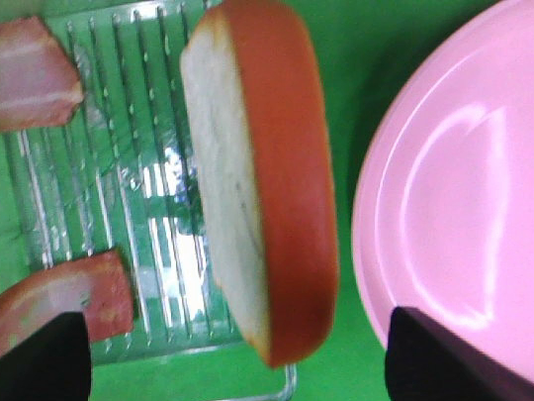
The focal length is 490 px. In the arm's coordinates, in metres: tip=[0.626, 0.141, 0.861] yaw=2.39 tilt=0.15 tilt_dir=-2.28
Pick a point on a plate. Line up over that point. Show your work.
Plate: at (476, 197)
Going straight down, the gripper lands at: (235, 310)
Offset right in the image ≈ 0.117 m
Offset up in the image ≈ 0.017 m
Image right, in the arm's axes = (cos(yaw), sin(yaw)) = (cos(2.39), sin(2.39)) = (-0.731, 0.683)
Image up, in the arm's axes = (-sin(yaw), cos(yaw)) = (-0.683, -0.731)
Move = offset right · image right + offset up · image up = 0.117 · (-0.731, 0.683) + 0.017 · (-0.683, -0.731) = (-0.097, 0.067) m
New position = tip + move = (0.626, 0.141) + (-0.097, 0.067) = (0.529, 0.208) m
Length of the move = √((-0.097)² + 0.067²) = 0.118 m
Lined up already (within 0.02 m)? 0.118 ≥ 0.02, so no
